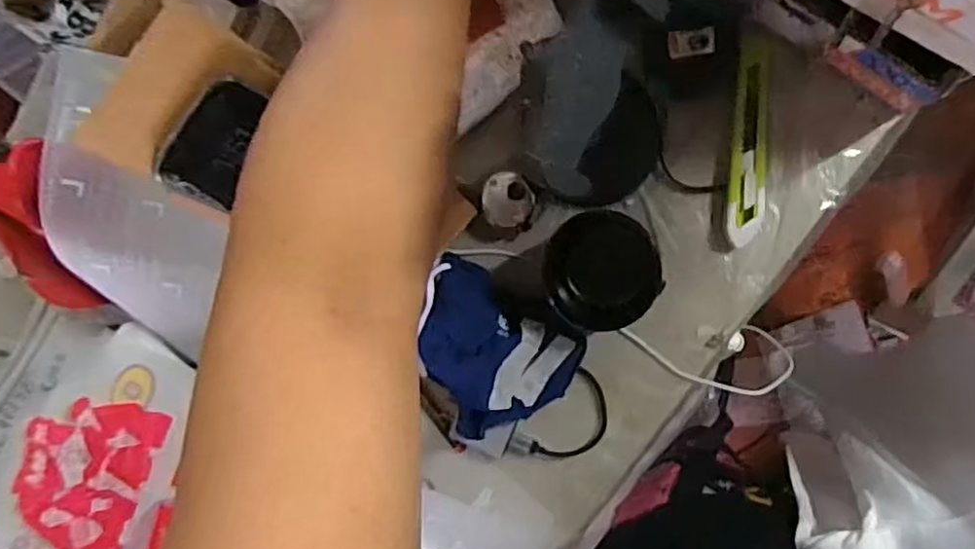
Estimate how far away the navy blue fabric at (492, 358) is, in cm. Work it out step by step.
Opposite edges: (428, 281), (571, 384)
Real span across the line of sight ≈ 13.6 cm
Span in the image = sqrt((571 - 428)^2 + (384 - 281)^2) = 176 px
Focal length ≈ 690 px
Depth = focal length * real span / span in the image = 690 * 13.6 / 176 = 53.3 cm
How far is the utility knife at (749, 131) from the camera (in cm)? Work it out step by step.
Opposite edges: (756, 38), (742, 247)
Real span across the line of sight ≈ 15.7 cm
Span in the image = sqrt((756 - 742)^2 + (247 - 38)^2) = 209 px
Depth = focal length * real span / span in the image = 690 * 15.7 / 209 = 51.8 cm
